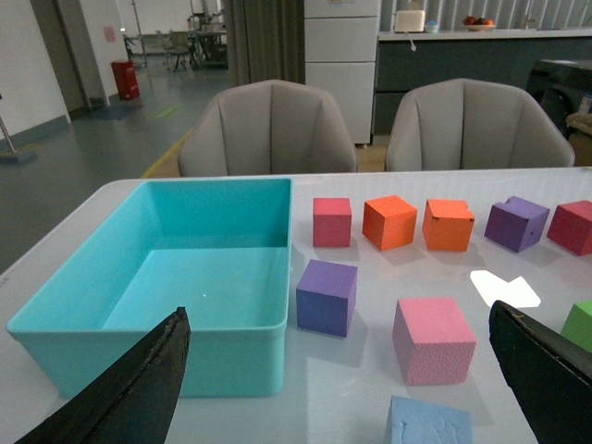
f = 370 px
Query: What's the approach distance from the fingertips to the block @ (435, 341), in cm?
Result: 16.2
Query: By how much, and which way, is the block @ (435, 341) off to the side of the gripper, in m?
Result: right by 0.119
